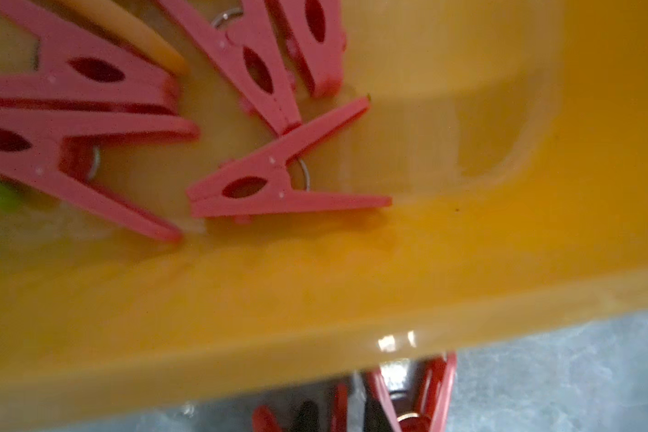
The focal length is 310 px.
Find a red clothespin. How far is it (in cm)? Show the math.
Pixel: (239, 47)
Edges: (204, 53), (264, 3)
Apparent size = √((264 − 204)² + (53 − 3)²) = 78 px
True size ≈ 1.9 cm
Distance from the camera = focal length × true size ÷ apparent size = 310 × 1.9 ÷ 78 = 7.6 cm
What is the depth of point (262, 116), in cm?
8.3
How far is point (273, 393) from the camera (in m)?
0.102
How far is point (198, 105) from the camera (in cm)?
8.7
